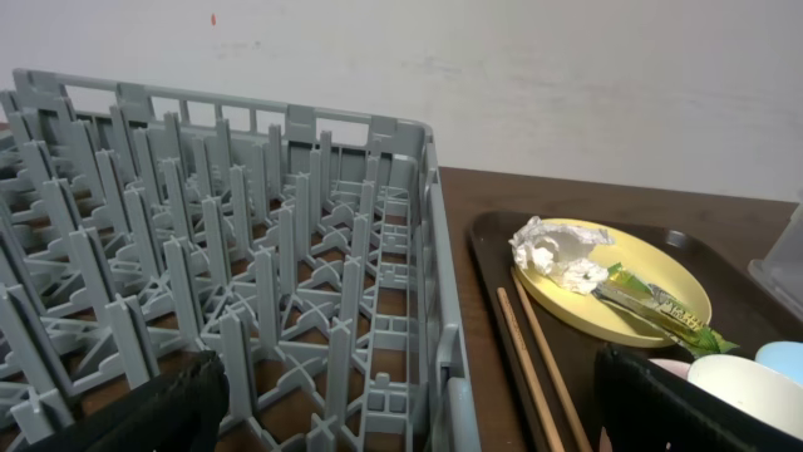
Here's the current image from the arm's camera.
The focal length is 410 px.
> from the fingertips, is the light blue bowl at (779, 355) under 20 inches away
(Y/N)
Y
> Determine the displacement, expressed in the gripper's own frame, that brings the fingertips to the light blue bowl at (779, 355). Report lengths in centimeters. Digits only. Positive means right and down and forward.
26.0, 13.1, 14.2
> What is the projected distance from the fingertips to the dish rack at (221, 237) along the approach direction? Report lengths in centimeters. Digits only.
20.5
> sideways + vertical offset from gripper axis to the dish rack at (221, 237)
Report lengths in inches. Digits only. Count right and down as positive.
-5.6, 2.9
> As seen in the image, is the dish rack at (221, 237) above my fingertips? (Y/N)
Y
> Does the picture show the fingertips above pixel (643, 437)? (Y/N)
Y
